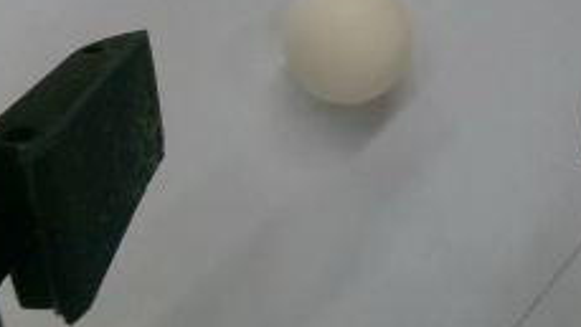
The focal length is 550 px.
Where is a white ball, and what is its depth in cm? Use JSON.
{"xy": [348, 24], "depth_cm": 15.5}
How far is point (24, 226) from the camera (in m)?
0.070
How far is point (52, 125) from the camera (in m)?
0.071
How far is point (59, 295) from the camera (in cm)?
7.4
